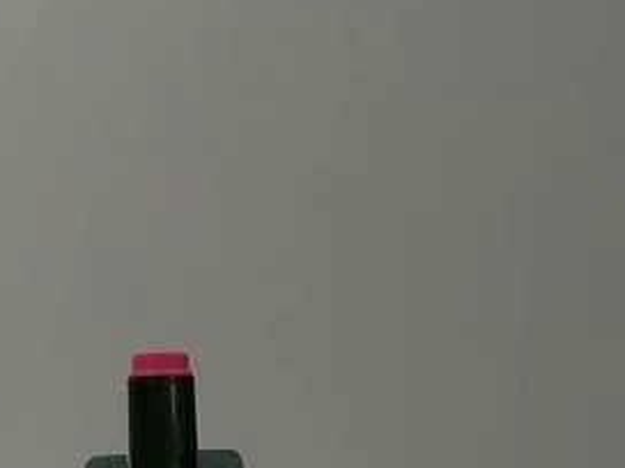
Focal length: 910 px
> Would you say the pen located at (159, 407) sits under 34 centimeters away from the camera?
yes
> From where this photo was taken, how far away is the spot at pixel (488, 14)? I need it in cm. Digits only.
31.5
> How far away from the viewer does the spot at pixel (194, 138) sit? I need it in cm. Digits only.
34.4
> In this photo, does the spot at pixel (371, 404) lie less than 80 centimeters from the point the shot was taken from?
yes
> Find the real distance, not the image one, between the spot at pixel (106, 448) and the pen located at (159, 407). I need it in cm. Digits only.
24.4
